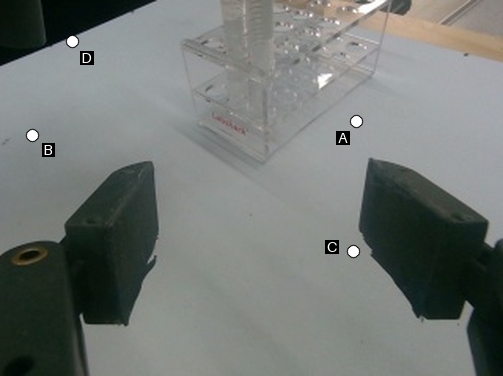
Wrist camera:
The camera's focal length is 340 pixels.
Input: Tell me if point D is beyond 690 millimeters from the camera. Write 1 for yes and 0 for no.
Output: 0
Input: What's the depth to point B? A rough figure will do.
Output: 295 millimeters
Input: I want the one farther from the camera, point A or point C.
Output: point A
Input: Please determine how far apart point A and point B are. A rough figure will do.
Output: 282 millimeters
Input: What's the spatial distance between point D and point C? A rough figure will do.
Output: 420 millimeters
